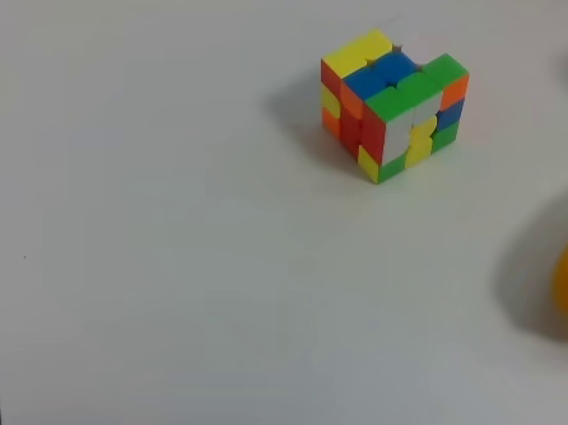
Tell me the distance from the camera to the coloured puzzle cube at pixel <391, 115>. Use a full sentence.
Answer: The coloured puzzle cube at pixel <391, 115> sits 12.0 inches from the camera.
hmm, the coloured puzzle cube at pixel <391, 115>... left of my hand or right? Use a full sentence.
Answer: With the gripper as reference, the coloured puzzle cube at pixel <391, 115> sits to the right.
